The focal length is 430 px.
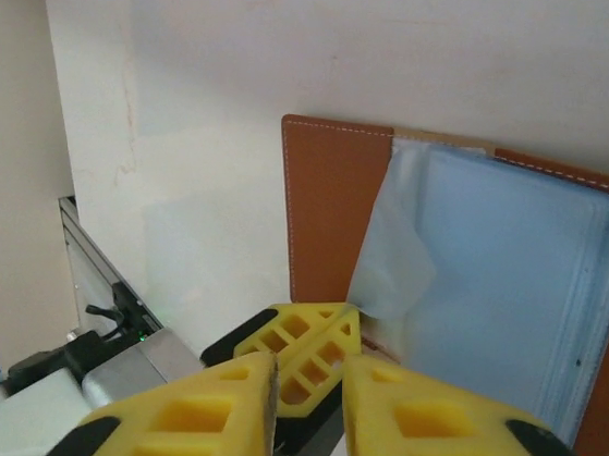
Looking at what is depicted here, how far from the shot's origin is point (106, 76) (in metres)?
0.376

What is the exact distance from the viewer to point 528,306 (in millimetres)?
134

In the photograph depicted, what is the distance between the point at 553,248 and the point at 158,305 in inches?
14.83

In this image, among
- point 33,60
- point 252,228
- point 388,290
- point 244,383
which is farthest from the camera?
point 33,60

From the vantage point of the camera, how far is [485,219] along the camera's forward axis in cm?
13.7

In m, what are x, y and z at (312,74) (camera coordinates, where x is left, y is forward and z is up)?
(-0.003, 0.190, 0.069)

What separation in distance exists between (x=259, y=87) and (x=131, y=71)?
169 mm

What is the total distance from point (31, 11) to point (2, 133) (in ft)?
0.493

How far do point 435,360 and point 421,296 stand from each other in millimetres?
27

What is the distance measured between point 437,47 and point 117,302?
0.467 meters

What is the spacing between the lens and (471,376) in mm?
158

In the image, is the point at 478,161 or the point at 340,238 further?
the point at 340,238

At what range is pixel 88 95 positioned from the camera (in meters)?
0.423

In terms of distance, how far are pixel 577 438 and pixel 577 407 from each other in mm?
12

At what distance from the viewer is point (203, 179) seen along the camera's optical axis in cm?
28.9

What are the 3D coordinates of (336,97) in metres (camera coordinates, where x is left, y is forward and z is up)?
(-0.014, 0.183, 0.056)

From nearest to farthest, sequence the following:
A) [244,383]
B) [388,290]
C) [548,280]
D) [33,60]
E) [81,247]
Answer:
[244,383] < [548,280] < [388,290] < [33,60] < [81,247]

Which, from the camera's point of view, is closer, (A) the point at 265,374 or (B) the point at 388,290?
(A) the point at 265,374

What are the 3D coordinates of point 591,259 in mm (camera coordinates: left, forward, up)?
(-79, 117, -9)

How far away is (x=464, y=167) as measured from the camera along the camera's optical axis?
0.139 m

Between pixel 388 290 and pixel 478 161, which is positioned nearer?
pixel 478 161

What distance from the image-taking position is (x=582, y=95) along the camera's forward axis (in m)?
0.117

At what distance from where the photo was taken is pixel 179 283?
1.210 ft
